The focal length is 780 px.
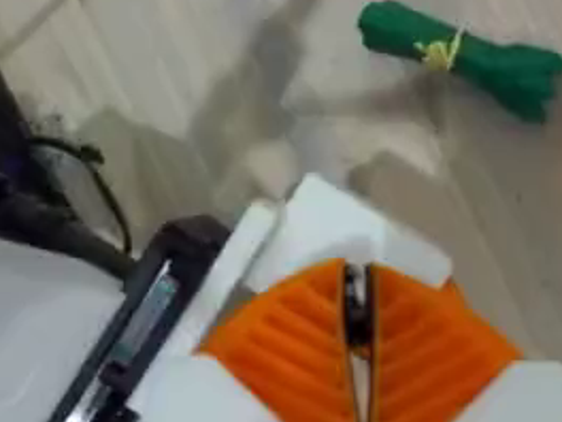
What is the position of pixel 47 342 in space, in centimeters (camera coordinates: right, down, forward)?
(-6.2, 3.5, 21.5)

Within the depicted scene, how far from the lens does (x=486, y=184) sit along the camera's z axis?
0.387 meters

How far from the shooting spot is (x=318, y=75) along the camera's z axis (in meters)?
0.399

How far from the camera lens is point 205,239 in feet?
0.761

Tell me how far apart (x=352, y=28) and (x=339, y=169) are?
0.071 m

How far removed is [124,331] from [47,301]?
0.025 meters

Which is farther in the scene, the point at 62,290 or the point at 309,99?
the point at 309,99

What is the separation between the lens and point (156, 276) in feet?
0.737

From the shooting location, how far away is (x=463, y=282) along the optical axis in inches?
15.60

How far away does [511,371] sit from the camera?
0.153 metres

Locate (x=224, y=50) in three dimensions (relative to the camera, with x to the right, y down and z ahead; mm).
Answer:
(-28, -83, 408)

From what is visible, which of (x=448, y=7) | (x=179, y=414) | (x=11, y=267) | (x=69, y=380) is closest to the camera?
(x=179, y=414)

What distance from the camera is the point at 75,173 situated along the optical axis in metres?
0.435

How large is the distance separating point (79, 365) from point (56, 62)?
0.246 metres

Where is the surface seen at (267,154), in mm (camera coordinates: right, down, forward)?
(-7, -29, 410)

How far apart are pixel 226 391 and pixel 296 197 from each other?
0.276 feet

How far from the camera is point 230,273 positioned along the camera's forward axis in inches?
8.73

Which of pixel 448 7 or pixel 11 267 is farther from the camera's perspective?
pixel 448 7

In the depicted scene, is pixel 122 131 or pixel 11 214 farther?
pixel 122 131

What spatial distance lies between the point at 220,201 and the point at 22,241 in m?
0.188

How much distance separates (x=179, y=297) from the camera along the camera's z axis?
22.4 cm

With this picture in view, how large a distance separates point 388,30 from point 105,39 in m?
0.154

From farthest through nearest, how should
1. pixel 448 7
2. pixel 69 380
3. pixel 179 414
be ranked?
pixel 448 7 → pixel 69 380 → pixel 179 414
